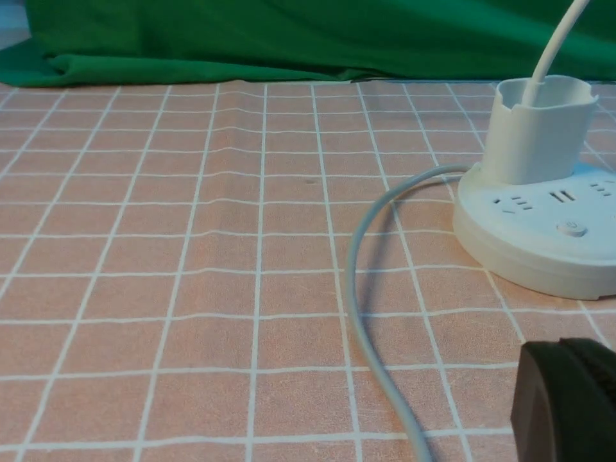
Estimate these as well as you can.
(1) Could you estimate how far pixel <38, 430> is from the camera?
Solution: Approximately 266 mm.
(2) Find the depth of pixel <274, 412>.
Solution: It's 273 mm away.
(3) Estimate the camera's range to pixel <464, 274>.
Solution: 357 mm, roughly.
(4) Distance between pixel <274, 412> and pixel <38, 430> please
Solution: My estimate is 105 mm.
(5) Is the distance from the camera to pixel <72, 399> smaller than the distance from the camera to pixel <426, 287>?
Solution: Yes
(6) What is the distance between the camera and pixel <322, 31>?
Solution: 615 mm or so.
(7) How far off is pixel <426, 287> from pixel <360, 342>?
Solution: 66 mm
